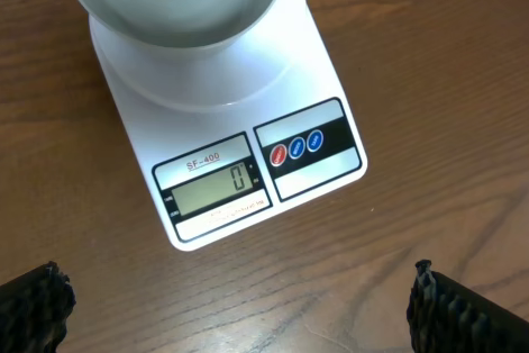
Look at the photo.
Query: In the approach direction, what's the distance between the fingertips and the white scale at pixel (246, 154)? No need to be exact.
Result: 16 cm.
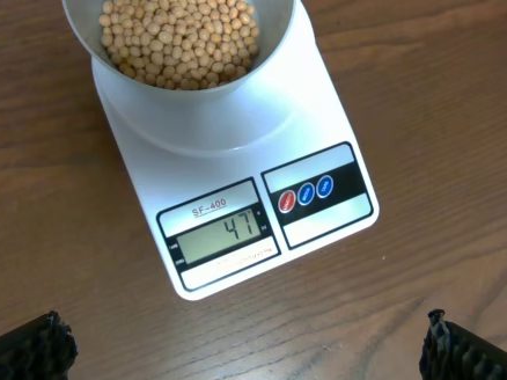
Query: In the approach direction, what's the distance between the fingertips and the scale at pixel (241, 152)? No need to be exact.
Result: 16 cm.
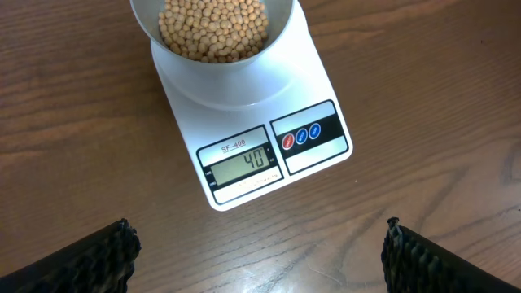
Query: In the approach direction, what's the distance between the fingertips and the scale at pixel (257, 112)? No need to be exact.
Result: 17 cm.
